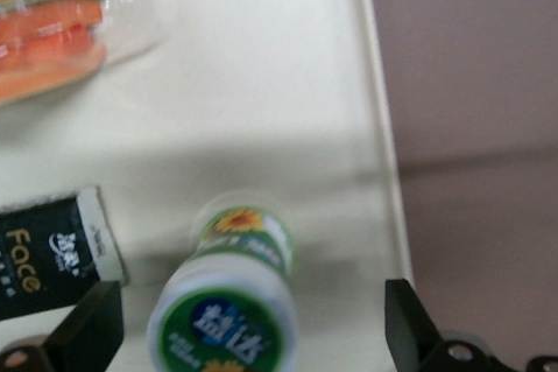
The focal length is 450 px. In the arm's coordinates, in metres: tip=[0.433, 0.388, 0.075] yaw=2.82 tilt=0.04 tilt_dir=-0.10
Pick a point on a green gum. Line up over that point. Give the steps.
Green gum: at (225, 310)
Where the gripper would land: (259, 277)
Offset right in the image ~ -0.011 m
Offset up in the image ~ -0.010 m
Image right, in the arm's axes = (cos(yaw), sin(yaw)) = (cos(2.82), sin(2.82)) = (-0.949, 0.316)
Image up, in the arm's axes = (-sin(yaw), cos(yaw)) = (-0.316, -0.949)
Move = offset right * image right + offset up * image up = -0.011 * (-0.949, 0.316) + (-0.010) * (-0.316, -0.949) = (0.014, 0.006) m
Goal = tip + move = (0.433, 0.388) + (0.014, 0.006) = (0.447, 0.394) m
Distance to move = sqrt(0.014**2 + 0.006**2) = 0.015 m
Already lined up (within 0.02 m)? 0.015 < 0.02, so yes
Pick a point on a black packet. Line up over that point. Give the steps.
Black packet: at (32, 252)
Where the gripper would land: (259, 277)
Offset right in the image ~ -0.114 m
Offset up in the image ~ -0.010 m (measured in the arm's xy plane; from this camera angle, the point appears above the landing spot)
Image right, in the arm's axes = (cos(yaw), sin(yaw)) = (cos(2.82), sin(2.82)) = (-0.949, 0.316)
Image up, in the arm's axes = (-sin(yaw), cos(yaw)) = (-0.316, -0.949)
Move = offset right * image right + offset up * image up = -0.114 * (-0.949, 0.316) + (-0.010) * (-0.316, -0.949) = (0.111, -0.027) m
Goal = tip + move = (0.433, 0.388) + (0.111, -0.027) = (0.544, 0.361) m
Distance to move = sqrt(0.111**2 + (-0.027)**2) = 0.114 m
Already lined up (within 0.02 m)? 0.114 >= 0.02, so no
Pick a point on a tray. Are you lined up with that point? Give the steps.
Tray: at (305, 93)
Where the gripper would land: (259, 277)
Offset right in the image ~ 0.017 m
Offset up in the image ~ 0.060 m
Image right, in the arm's axes = (cos(yaw), sin(yaw)) = (cos(2.82), sin(2.82)) = (-0.949, 0.316)
Image up, in the arm's axes = (-sin(yaw), cos(yaw)) = (-0.316, -0.949)
Move = offset right * image right + offset up * image up = 0.017 * (-0.949, 0.316) + 0.060 * (-0.316, -0.949) = (-0.035, -0.052) m
Goal = tip + move = (0.433, 0.388) + (-0.035, -0.052) = (0.398, 0.336) m
Distance to move = sqrt((-0.035)**2 + (-0.052)**2) = 0.063 m
Lined up (within 0.02 m)? 0.063 >= 0.02, so no
